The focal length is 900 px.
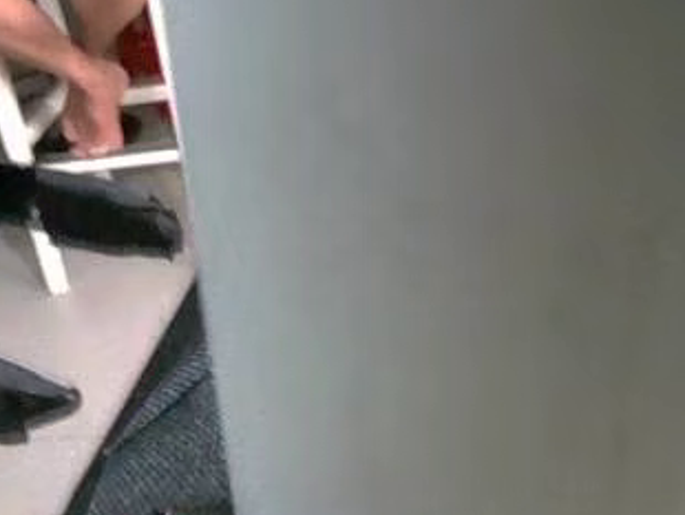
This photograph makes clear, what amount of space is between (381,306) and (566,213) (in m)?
0.012

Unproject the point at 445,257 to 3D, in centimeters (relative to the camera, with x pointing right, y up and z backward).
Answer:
(0.6, 0.0, -4.9)

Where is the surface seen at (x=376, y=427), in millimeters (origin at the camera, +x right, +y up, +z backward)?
(2, -10, -56)

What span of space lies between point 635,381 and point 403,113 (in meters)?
0.019

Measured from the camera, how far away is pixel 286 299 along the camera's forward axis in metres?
0.056

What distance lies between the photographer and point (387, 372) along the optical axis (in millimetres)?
54

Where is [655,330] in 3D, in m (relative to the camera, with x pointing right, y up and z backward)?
(0.017, -0.004, -0.047)

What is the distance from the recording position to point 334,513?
0.062 metres

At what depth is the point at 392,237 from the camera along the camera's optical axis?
0.049m

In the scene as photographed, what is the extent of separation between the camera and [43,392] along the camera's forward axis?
0.253m

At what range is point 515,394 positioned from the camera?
5.1 centimetres

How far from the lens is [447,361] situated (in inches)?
2.03

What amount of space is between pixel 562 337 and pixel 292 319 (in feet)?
0.055

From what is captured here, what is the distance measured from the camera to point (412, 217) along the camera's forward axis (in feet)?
0.159

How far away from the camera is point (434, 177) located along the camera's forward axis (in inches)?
1.85
